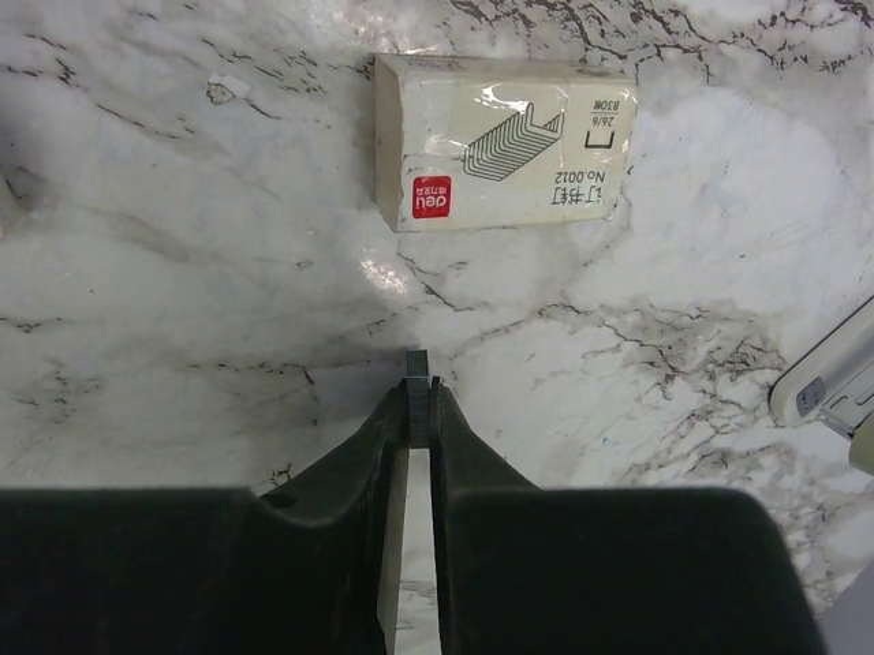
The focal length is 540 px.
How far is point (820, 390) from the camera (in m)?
0.23
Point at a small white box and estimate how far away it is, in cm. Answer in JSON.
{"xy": [489, 142], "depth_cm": 10.8}
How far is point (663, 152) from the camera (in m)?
0.15
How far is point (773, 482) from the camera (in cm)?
27.6
